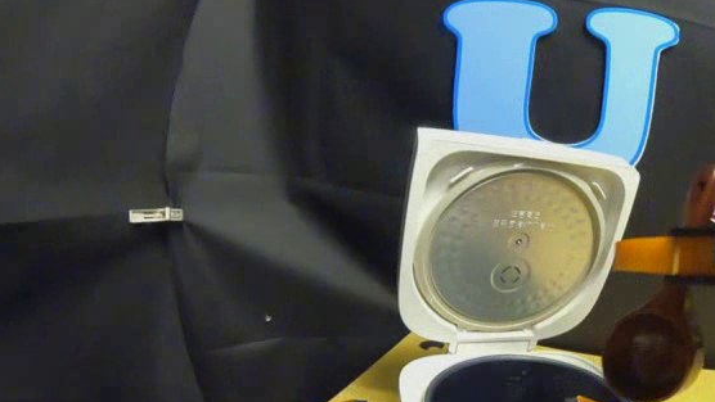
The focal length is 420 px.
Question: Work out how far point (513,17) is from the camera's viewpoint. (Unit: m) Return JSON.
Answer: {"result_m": 0.499}

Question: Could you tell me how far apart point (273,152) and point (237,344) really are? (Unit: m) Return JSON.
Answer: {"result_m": 0.401}

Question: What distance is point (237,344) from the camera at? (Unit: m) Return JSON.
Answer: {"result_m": 0.707}

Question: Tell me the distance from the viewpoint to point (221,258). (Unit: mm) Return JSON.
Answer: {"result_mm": 700}

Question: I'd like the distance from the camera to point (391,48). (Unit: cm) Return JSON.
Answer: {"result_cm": 60.4}

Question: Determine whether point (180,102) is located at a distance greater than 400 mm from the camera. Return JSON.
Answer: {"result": true}

